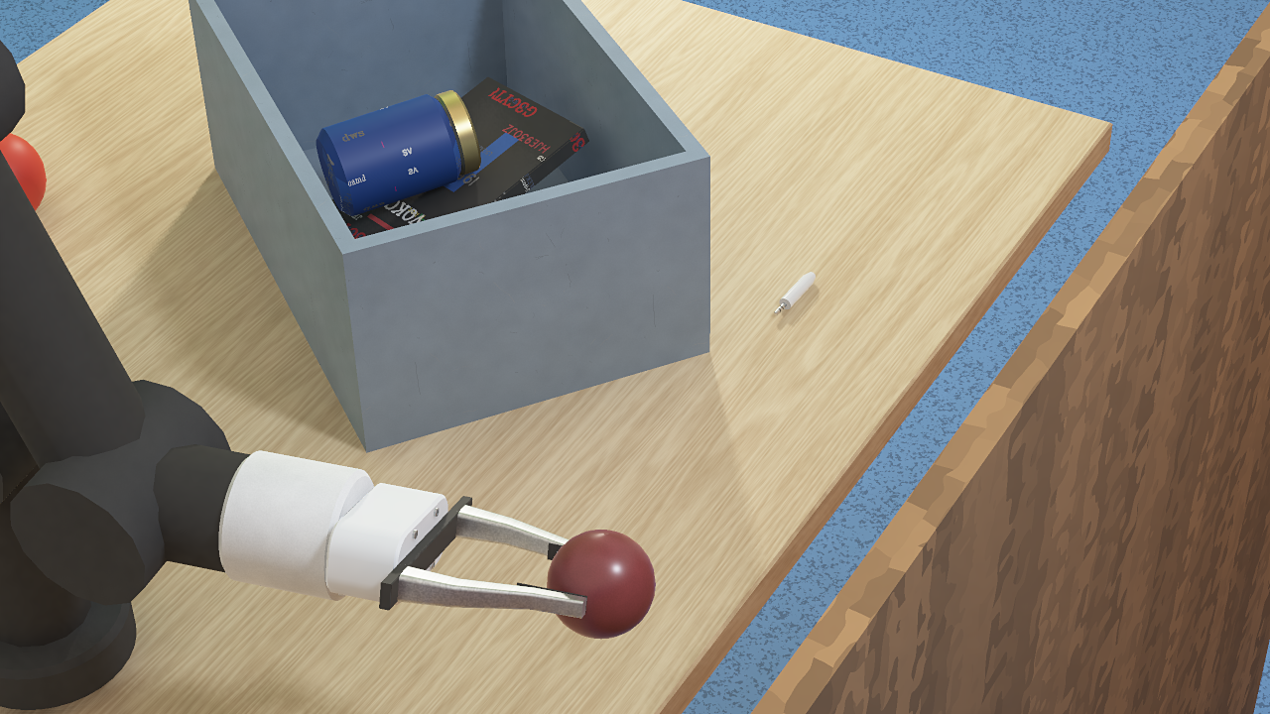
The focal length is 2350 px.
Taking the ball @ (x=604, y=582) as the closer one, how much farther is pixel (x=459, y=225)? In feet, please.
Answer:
~1.1 feet.
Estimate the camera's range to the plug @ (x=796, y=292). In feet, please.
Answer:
~5.7 feet.
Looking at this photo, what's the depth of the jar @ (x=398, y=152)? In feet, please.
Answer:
~5.4 feet.
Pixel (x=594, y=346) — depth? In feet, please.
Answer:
~5.4 feet.
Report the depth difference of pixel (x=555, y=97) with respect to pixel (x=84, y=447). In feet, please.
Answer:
~1.9 feet.
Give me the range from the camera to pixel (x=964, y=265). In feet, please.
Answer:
~5.8 feet.
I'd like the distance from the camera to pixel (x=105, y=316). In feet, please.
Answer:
~5.7 feet.
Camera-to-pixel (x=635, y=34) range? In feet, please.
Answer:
~6.7 feet.
